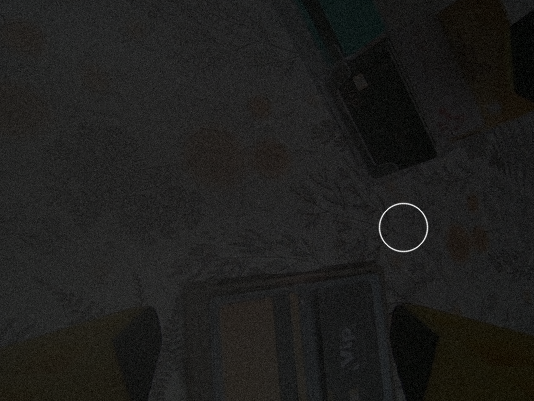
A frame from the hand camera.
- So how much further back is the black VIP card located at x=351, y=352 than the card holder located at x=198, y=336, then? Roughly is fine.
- 4 cm behind.
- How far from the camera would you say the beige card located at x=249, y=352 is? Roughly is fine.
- The beige card located at x=249, y=352 sits about 19 cm away.
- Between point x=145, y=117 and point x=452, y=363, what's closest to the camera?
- That would be point x=452, y=363.
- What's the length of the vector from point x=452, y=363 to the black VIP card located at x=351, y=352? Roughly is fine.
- Close to 18 cm.
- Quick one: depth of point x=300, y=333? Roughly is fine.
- About 21 cm from the camera.
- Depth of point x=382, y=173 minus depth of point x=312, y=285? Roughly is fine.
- Around 4 cm deeper.
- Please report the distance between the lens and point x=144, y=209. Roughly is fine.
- 19 cm from the camera.
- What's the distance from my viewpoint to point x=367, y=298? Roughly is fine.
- Looks like 24 cm.
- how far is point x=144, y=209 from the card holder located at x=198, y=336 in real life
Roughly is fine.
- It's about 8 cm.
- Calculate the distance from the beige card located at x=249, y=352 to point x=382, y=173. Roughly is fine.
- My estimate is 17 cm.
